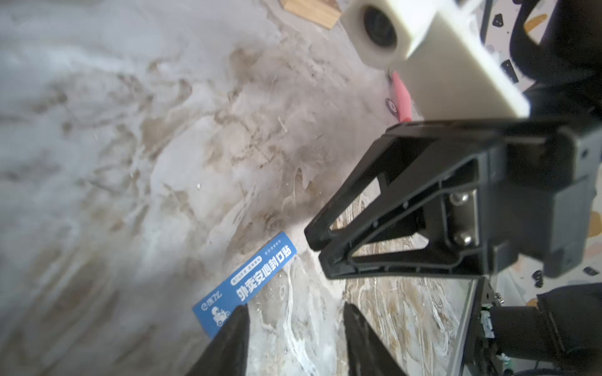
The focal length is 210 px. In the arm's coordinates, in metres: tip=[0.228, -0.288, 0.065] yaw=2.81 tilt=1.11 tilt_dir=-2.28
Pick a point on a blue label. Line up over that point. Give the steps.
Blue label: at (237, 290)
Going straight down, the gripper lands at: (247, 317)
Error right in the picture ≈ -0.009 m
Error up in the picture ≈ 0.014 m
Picture right, in the arm's axes = (cos(yaw), sin(yaw)) = (cos(2.81), sin(2.81)) = (-0.946, 0.326)
Picture up, in the arm's axes = (-sin(yaw), cos(yaw)) = (-0.326, -0.946)
Move = error right * picture right + error up * picture up = -0.009 * (-0.946, 0.326) + 0.014 * (-0.326, -0.946) = (0.004, -0.016) m
Target = tip + move = (0.228, -0.288) + (0.004, -0.016) = (0.232, -0.304) m
Length of the move = sqrt(0.004^2 + (-0.016)^2) = 0.016 m
Lined up before moving (within 0.02 m)? 0.016 < 0.02, so yes
